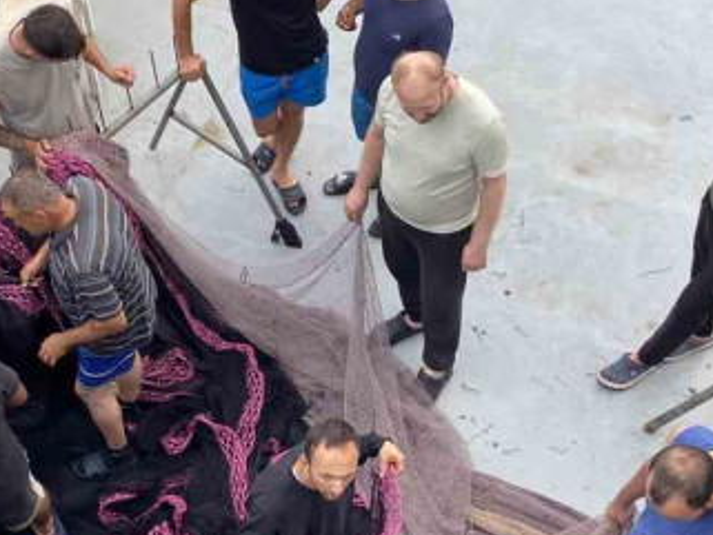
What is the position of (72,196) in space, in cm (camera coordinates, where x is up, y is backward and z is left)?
(22, -373, 86)

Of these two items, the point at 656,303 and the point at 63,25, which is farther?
the point at 656,303

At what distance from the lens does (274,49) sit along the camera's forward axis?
15.8ft

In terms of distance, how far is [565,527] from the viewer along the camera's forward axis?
4.14m

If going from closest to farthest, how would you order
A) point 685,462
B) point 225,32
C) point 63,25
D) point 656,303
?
point 685,462 < point 63,25 < point 656,303 < point 225,32

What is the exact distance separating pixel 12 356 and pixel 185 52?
1.39 metres

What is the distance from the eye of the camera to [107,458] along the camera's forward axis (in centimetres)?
429

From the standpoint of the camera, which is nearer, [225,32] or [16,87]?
[16,87]

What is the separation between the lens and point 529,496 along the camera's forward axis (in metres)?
4.23

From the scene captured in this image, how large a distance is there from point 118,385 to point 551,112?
2438mm

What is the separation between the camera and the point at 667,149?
5.53 m

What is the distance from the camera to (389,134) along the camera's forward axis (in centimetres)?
413

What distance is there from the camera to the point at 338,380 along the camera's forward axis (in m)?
4.47

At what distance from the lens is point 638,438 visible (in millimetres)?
4594

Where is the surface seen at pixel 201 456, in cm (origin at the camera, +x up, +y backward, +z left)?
(-66, -429, 54)

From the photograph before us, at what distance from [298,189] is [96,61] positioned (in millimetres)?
1044

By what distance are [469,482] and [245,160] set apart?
5.12ft

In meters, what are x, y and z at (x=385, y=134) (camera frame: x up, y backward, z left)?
(0.44, -4.16, -0.09)

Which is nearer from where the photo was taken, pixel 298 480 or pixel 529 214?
pixel 298 480

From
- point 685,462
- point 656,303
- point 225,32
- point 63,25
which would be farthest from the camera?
point 225,32

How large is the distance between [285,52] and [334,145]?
2.58ft

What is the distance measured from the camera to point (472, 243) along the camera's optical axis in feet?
13.6

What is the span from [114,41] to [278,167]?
4.08ft
